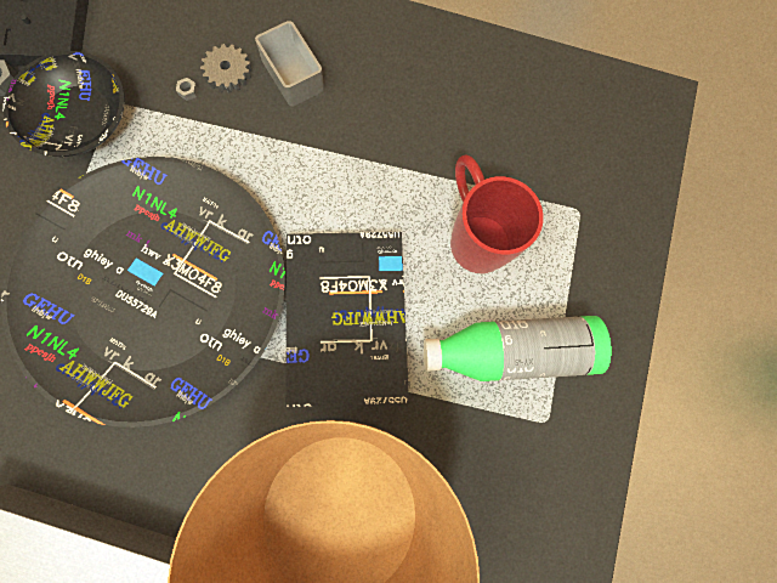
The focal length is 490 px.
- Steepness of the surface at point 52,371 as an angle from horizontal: 21°
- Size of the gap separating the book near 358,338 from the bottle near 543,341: 1.6 cm
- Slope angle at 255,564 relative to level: 78°
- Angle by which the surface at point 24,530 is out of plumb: 90°
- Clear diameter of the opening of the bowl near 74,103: 11.1 cm
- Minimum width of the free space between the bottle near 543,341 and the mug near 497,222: 5.2 cm
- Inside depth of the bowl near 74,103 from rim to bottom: 2.3 cm
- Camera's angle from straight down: 12°
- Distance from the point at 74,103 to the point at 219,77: 15.5 cm
